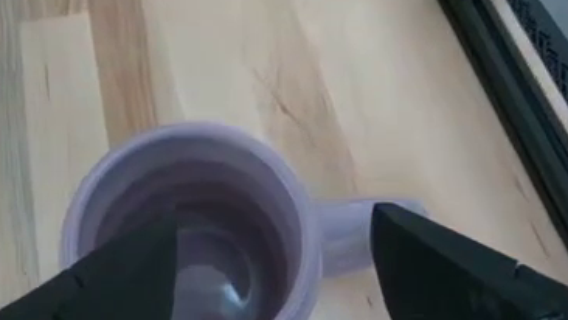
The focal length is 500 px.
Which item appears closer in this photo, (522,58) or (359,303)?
(359,303)

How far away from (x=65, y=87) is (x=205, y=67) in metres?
0.085

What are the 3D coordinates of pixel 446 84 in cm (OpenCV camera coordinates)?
(9.9, -4.7, 32.1)

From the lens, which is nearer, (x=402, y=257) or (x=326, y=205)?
(x=402, y=257)

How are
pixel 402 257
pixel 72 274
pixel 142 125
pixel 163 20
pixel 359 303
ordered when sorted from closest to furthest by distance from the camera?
pixel 72 274, pixel 402 257, pixel 359 303, pixel 142 125, pixel 163 20

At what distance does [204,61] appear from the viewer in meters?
0.306

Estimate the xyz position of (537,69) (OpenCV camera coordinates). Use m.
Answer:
(0.156, -0.057, 0.327)

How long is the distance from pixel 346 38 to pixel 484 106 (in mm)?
93

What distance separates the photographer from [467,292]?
0.075 meters

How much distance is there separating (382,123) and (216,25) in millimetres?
120

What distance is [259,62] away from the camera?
311 mm

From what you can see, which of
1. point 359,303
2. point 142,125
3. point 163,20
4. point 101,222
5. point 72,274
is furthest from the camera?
point 163,20

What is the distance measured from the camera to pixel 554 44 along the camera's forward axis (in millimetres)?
683

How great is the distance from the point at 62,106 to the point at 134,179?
0.423 ft

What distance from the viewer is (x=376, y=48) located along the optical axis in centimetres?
32.5

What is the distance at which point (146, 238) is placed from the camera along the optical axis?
0.085 m

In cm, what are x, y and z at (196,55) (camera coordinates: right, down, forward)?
(-5.5, -6.5, 30.7)

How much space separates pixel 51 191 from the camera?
0.262 metres

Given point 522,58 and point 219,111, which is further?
point 522,58

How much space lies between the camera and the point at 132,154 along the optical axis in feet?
0.580

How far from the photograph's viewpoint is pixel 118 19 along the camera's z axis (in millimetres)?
310

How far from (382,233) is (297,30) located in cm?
24.1

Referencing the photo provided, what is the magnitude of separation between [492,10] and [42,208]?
0.976 ft
